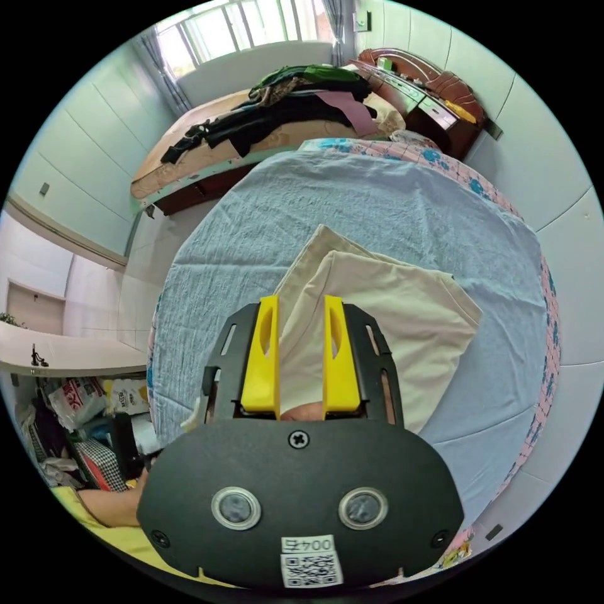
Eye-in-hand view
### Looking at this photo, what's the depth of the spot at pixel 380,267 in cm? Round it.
23 centimeters

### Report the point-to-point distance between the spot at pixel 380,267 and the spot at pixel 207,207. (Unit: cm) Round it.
164 centimeters

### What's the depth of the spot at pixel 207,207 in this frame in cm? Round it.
127 centimeters

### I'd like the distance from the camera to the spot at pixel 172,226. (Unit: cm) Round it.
130 centimeters

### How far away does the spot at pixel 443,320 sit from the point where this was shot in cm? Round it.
21 centimeters

